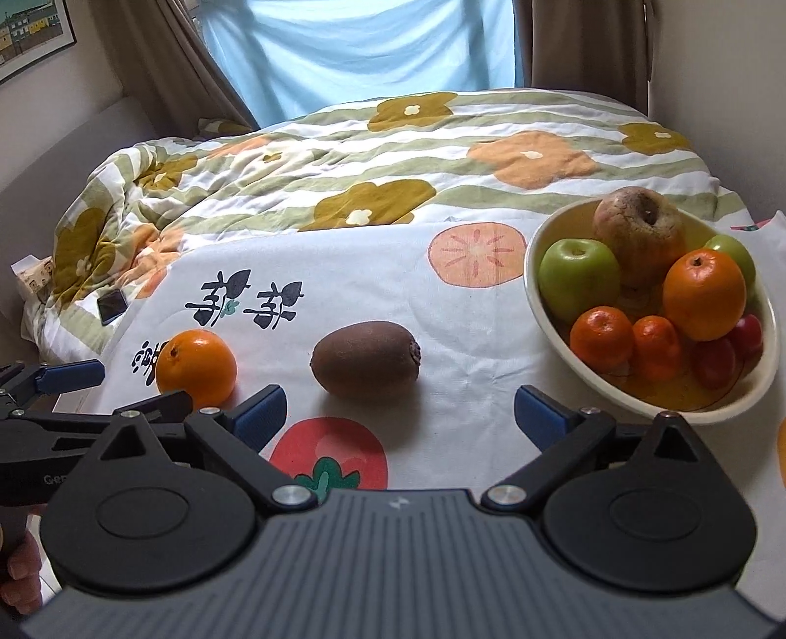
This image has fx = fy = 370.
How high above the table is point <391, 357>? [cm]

3.0cm

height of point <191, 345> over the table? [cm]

4.7cm

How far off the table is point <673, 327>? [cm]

3.6cm

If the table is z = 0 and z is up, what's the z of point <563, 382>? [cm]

0.0cm

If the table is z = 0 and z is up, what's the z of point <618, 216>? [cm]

6.4cm

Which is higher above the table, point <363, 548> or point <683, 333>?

point <363, 548>

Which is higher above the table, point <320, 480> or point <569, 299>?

point <569, 299>

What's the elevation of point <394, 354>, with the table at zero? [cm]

3.0cm

